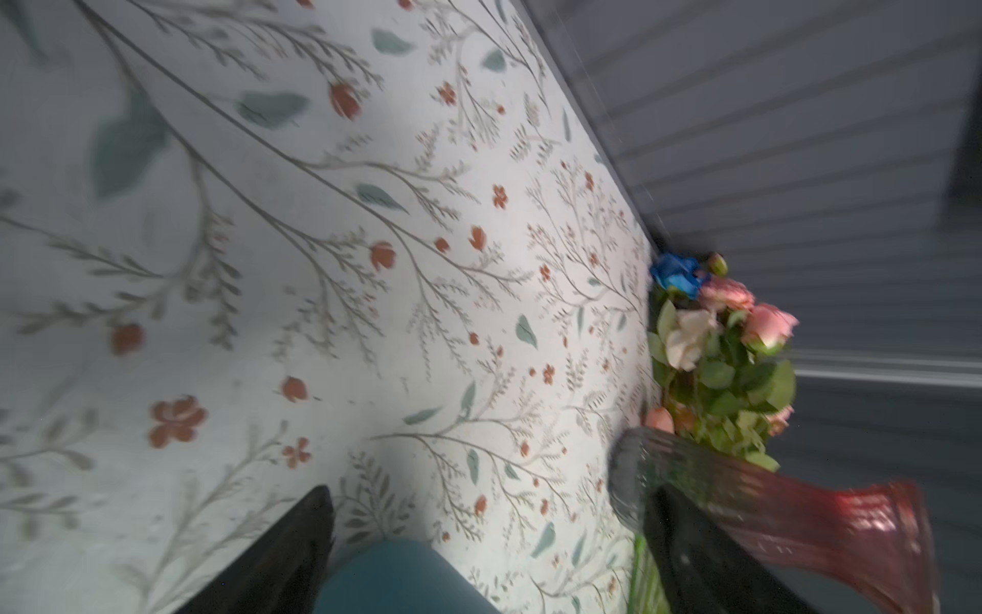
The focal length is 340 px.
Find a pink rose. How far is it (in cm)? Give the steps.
Position in the image: (768, 325)
Edge pixels: (756, 352), (778, 309)
Span in the image = sqrt((778 - 756)**2 + (352 - 309)**2) = 48 px
True span ~ 5.7 cm
Depth = focal length * true span / span in the image = 340 * 5.7 / 48 = 40.4 cm
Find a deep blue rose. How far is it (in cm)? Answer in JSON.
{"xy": [673, 271], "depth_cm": 44.4}
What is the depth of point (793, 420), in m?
0.69
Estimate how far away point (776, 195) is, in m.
0.41
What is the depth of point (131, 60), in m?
0.12
